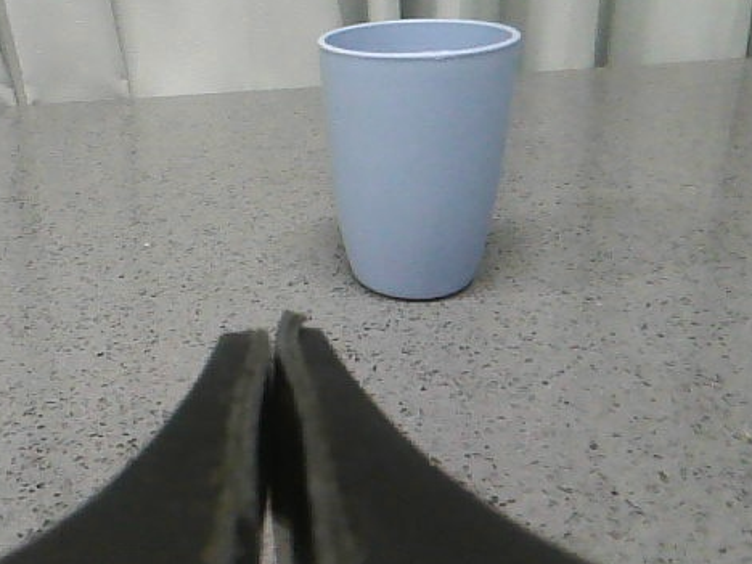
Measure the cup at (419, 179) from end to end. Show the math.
Real span ≈ 12.1 cm
Opposite edges: (419, 20), (419, 298)
Span in pixels = 298 − 20 = 278 px
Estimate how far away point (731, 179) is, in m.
0.433
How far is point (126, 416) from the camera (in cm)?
26.3
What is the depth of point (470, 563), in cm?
6.2
